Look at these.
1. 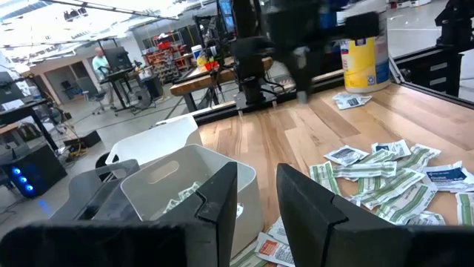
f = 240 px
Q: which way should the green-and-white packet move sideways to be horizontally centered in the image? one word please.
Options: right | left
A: left
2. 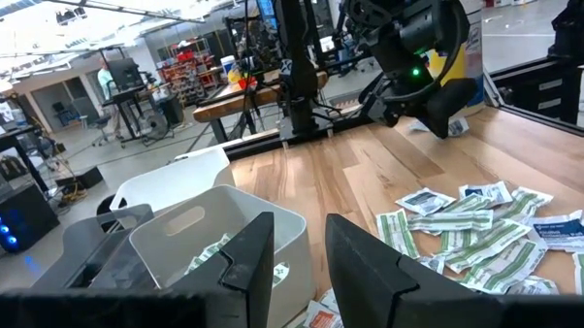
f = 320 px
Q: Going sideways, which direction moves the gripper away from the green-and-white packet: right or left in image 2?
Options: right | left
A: left
